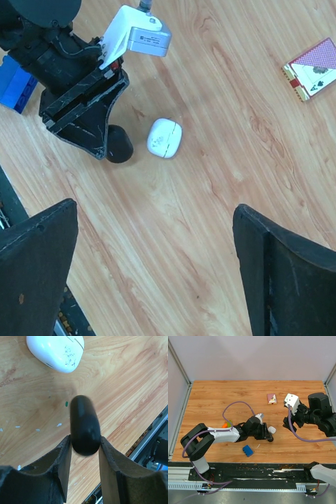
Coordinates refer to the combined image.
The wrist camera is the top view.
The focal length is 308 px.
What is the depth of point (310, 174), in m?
0.495
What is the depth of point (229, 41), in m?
0.482
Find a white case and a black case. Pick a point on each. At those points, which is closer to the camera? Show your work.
White case: pixel (165, 136), depth ~ 43.3 cm
Black case: pixel (118, 145), depth ~ 38.9 cm
Compare the depths: 38.9 < 43.3
Answer: black case
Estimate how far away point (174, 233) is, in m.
0.453
